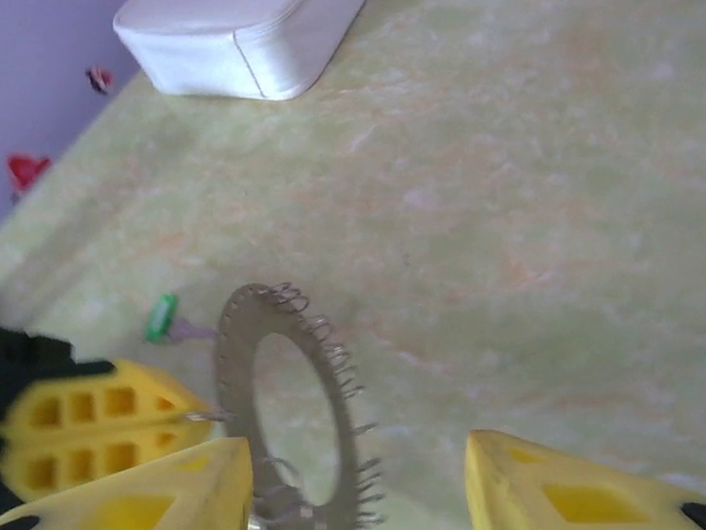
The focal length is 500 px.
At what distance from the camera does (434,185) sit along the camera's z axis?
1.464 feet

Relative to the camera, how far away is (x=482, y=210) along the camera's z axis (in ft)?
1.38

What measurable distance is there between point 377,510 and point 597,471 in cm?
27.8

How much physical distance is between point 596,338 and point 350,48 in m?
0.43

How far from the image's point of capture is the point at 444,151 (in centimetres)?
46.4

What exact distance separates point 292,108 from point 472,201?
24.7 centimetres

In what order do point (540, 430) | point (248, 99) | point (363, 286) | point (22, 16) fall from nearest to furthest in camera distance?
point (540, 430) → point (363, 286) → point (248, 99) → point (22, 16)

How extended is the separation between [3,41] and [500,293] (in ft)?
2.24

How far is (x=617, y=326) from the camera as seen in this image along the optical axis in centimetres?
34.0

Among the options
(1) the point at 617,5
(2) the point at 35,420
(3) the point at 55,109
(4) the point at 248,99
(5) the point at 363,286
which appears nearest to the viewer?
(2) the point at 35,420

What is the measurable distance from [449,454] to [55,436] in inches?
9.37

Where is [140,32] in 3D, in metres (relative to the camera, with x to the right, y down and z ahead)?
(-0.244, -0.267, 0.568)

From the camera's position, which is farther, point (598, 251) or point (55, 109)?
point (55, 109)

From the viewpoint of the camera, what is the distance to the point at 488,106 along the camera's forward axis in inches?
18.91

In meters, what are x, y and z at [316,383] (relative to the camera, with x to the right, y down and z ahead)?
(-0.027, 0.089, 0.376)

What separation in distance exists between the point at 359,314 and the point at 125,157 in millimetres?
382

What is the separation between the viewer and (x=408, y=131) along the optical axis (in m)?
0.49

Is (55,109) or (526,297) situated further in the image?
(55,109)

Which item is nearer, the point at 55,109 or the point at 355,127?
the point at 355,127

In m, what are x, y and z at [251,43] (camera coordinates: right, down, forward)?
(-0.105, -0.229, 0.512)

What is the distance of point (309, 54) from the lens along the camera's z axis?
0.55 meters

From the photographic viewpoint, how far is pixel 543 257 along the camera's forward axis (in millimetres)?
381

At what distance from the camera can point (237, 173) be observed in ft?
1.73
